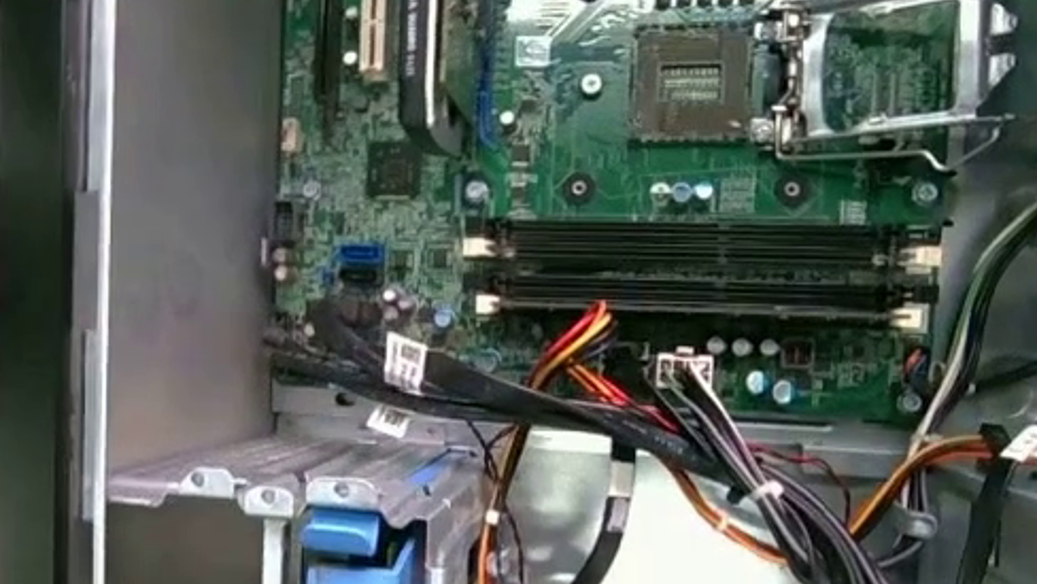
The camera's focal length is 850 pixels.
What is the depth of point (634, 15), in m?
0.306
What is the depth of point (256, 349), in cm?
33.3
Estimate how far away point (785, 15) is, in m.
0.290
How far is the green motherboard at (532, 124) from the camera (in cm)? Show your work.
Real size ≈ 23.7 cm
Edges: (283, 111), (942, 148)
Size in the image = √((942 − 283)² + (148 − 111)²) = 660 px
Depth = focal length × real size / size in the image = 850 × 23.7 / 660 = 30.5 cm
